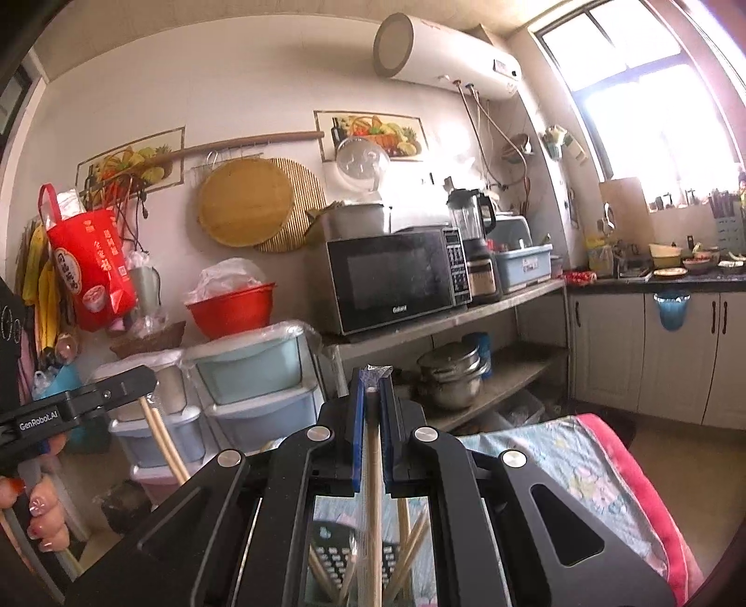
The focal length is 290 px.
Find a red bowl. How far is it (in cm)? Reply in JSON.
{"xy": [239, 310], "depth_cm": 70.8}
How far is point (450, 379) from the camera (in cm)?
91.3
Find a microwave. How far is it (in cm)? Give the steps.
Position in the image: (387, 279)
Endpoints: (379, 235), (394, 322)
Size in pixels = sqrt((394 - 379)^2 + (322 - 235)^2) = 88 px
Real size: about 25.7 cm
Depth = focal length * real size / size in pixels = 290 * 25.7 / 88 = 84.7 cm
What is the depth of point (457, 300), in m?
0.926
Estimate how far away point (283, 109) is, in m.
1.021
